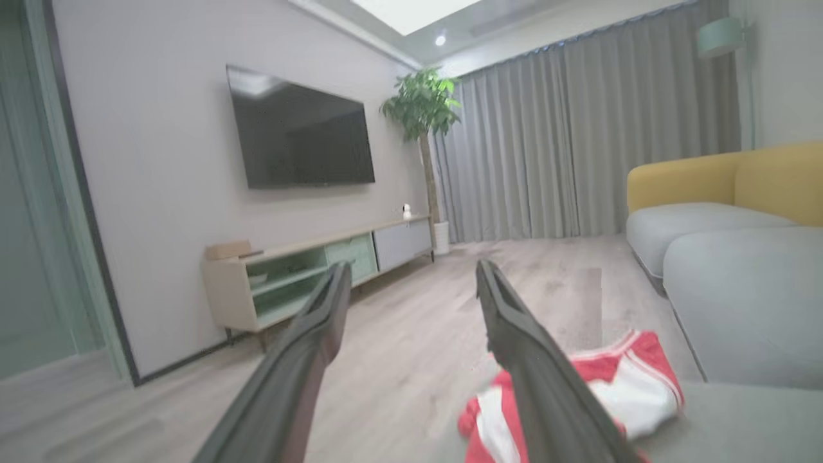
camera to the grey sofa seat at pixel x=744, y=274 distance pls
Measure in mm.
787 millimetres
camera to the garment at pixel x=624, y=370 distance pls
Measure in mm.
385 millimetres
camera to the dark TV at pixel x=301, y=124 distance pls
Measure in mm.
2190 millimetres
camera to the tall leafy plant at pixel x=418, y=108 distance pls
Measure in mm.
3104 millimetres
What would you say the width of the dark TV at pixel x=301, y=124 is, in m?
0.697 metres
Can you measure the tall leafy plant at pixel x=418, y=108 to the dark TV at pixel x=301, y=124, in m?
1.344 metres
